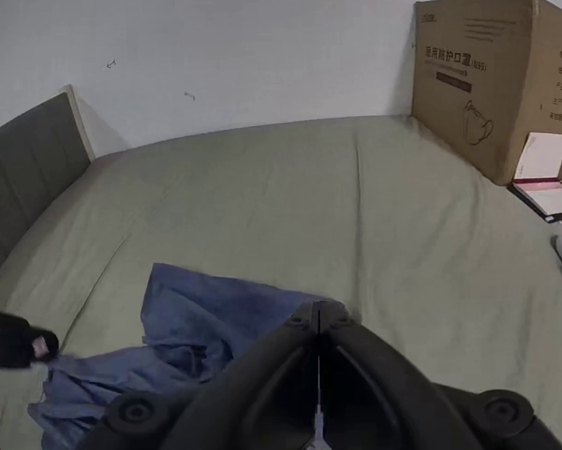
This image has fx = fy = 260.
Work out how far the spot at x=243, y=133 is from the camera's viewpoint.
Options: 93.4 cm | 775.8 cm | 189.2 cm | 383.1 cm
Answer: 93.4 cm
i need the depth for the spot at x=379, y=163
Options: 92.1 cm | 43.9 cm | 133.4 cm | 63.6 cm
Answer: 63.6 cm
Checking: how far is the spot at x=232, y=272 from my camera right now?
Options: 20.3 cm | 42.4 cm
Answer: 42.4 cm
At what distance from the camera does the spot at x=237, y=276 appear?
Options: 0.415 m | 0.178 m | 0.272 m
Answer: 0.415 m
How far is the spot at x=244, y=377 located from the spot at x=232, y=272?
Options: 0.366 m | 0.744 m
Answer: 0.366 m
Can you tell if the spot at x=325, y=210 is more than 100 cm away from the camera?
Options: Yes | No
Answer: No
